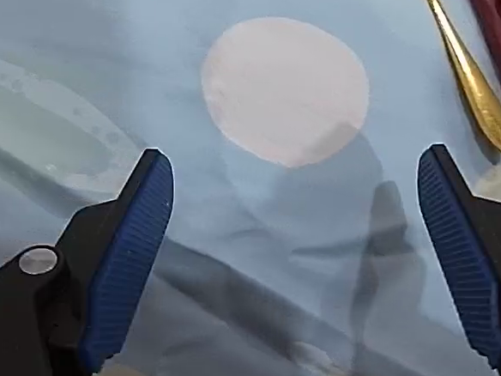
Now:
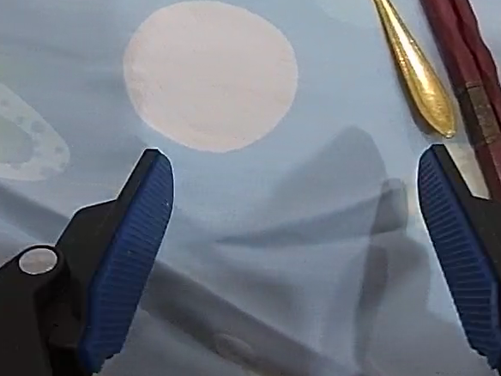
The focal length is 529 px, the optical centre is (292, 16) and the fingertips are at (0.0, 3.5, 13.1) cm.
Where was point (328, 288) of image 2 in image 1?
[395, 297]
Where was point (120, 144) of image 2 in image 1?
[199, 156]
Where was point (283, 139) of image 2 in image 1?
[358, 155]
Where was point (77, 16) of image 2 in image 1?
[150, 28]
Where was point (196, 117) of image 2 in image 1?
[274, 131]
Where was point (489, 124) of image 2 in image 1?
out of view
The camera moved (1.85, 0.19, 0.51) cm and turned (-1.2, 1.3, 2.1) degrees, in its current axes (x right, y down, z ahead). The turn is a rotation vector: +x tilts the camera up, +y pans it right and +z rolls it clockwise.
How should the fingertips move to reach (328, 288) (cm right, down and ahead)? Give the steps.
Match in image 1: (395, 297)
Lens distortion: too large to triangulate
Depth ≈ 12.0 cm
Right of the camera ≈ 0.9 cm
Down from the camera ≈ 6.8 cm
Offset = (right, down, depth) − fingertips = (0.9, 6.8, 12.0) − (0.0, 3.5, 13.1) = (0.9, 3.3, -1.1) cm
Between the fingers? no
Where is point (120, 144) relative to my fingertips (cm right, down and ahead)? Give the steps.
Match in image 1: (199, 156)
Lens distortion: too large to triangulate
Depth ≈ 13.0 cm
Right of the camera ≈ -4.5 cm
Down from the camera ≈ 3.3 cm
Offset = (right, down, depth) − fingertips = (-4.5, 3.3, 13.0) − (0.0, 3.5, 13.1) = (-4.5, -0.2, -0.1) cm
Between the fingers? maybe
